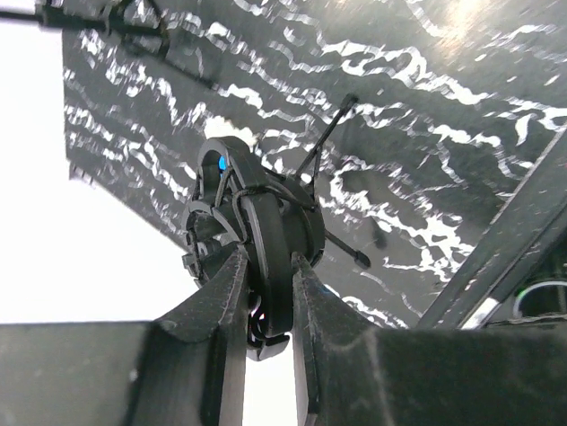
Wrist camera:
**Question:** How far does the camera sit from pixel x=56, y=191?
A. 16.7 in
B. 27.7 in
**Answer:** B

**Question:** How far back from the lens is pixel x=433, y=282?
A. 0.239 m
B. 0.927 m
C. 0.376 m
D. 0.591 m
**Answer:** C

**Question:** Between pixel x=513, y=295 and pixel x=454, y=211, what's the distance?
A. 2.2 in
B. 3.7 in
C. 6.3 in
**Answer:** B

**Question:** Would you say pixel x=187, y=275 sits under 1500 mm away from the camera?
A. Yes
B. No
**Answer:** A

